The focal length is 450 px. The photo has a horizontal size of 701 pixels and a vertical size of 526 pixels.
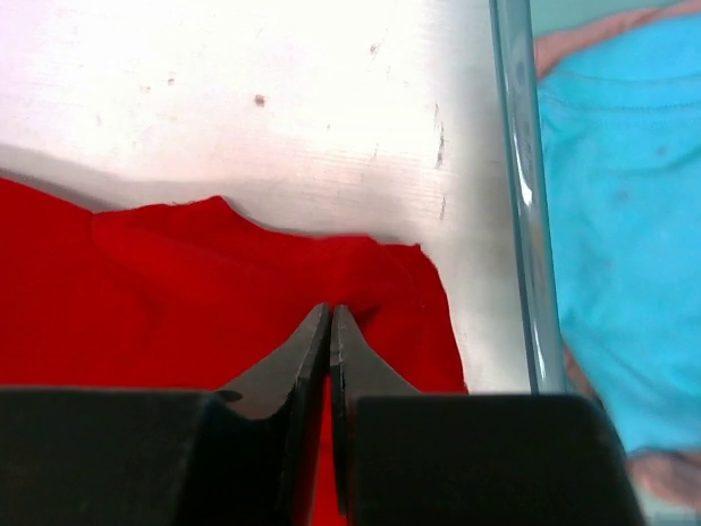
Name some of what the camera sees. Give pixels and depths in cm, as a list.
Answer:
- tub (521, 193): 18.8 cm

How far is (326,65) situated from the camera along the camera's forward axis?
0.261 m

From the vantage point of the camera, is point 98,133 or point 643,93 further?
point 98,133

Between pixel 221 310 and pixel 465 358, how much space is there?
0.154 m

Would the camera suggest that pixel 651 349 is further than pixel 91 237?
No

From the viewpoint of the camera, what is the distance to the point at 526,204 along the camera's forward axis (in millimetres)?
187

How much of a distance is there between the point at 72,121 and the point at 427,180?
224mm

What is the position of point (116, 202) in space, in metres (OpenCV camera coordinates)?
(-0.150, -0.039, 0.283)

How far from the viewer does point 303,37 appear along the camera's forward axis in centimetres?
26.0

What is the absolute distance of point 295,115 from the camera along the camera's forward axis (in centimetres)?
26.7

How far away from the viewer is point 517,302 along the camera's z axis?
0.276 meters

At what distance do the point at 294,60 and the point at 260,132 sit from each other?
0.046 meters

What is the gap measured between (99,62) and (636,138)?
0.308 meters

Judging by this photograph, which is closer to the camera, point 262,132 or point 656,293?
point 656,293

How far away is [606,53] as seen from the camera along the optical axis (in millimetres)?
230

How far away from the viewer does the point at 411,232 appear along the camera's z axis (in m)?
0.274

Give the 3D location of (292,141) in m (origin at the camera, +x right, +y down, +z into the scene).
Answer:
(-0.035, -0.074, 0.269)

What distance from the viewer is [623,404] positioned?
0.721 feet
